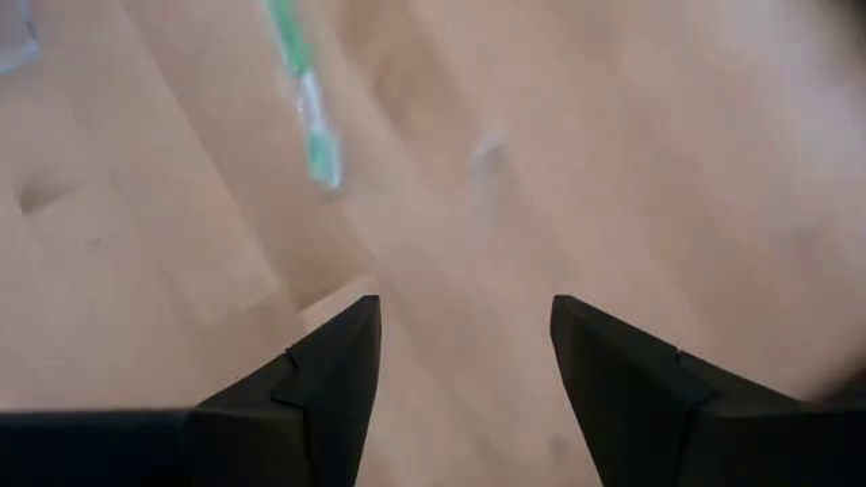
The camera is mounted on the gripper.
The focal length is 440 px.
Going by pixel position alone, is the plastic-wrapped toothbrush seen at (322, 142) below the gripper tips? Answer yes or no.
no
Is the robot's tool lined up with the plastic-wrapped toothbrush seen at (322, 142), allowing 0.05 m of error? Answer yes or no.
no
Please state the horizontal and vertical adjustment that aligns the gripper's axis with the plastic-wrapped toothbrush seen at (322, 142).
left 2.8 in / up 0.8 in
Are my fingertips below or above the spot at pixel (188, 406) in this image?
above
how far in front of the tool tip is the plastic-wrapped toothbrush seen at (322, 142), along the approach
5.9 in
